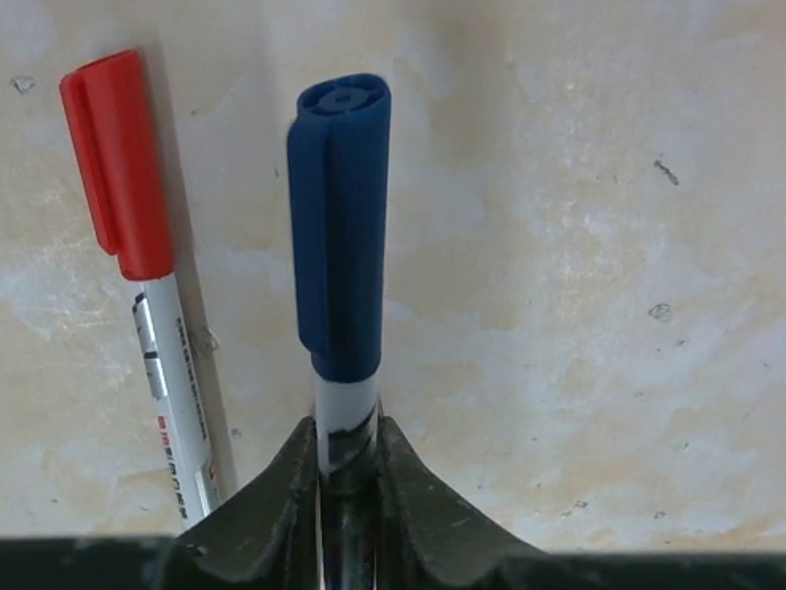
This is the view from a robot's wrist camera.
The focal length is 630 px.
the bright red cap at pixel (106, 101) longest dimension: 40 millimeters
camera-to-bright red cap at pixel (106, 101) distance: 110 millimeters
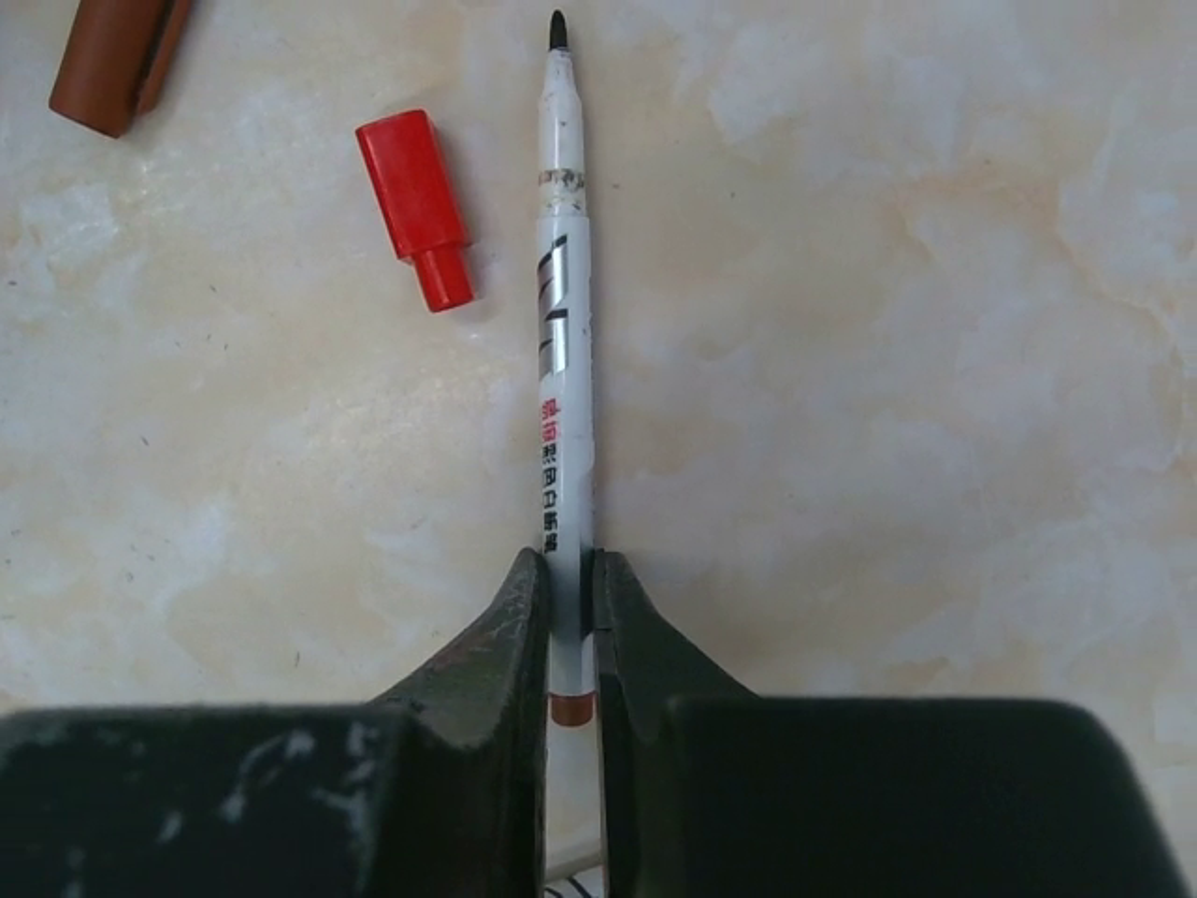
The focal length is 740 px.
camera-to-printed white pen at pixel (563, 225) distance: 134 millimeters
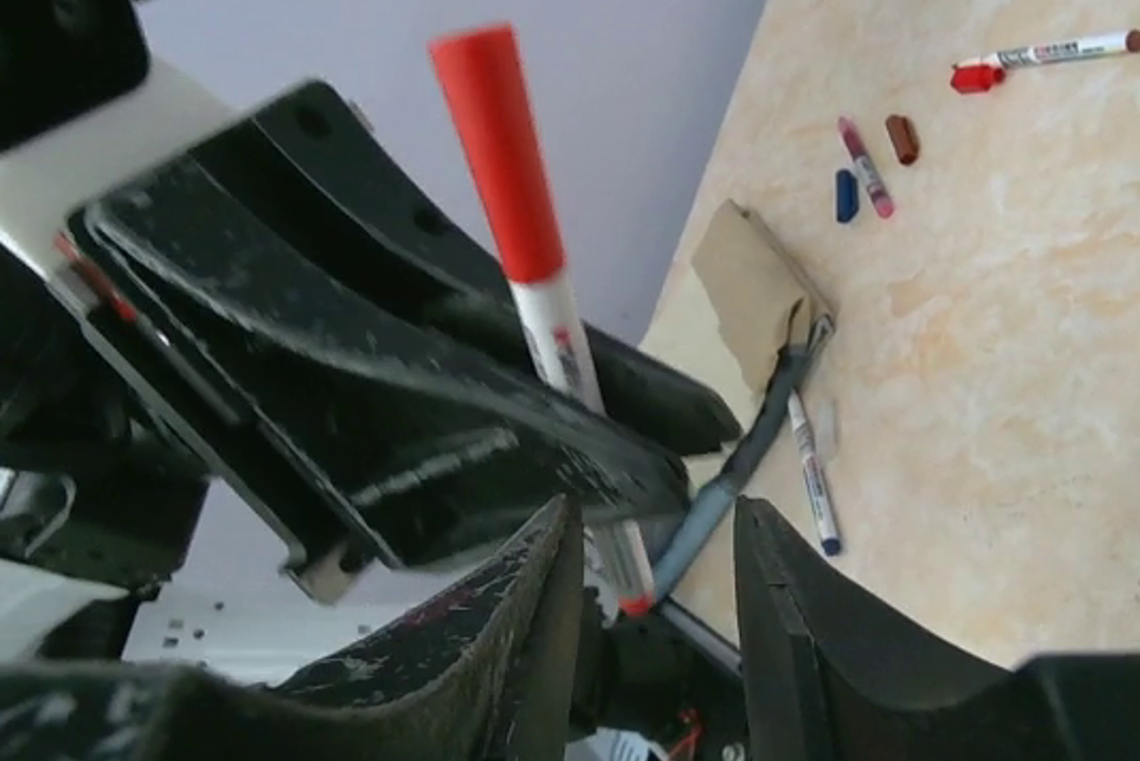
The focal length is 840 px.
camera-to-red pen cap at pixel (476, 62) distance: 120 millimeters
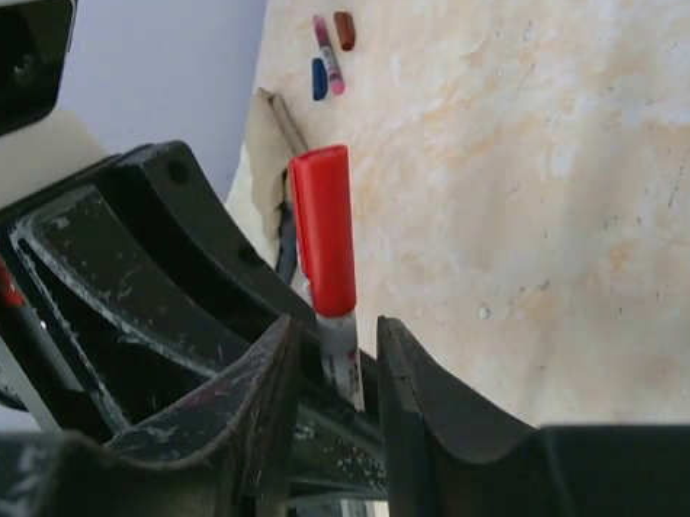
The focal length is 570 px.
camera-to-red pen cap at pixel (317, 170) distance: 119 millimeters
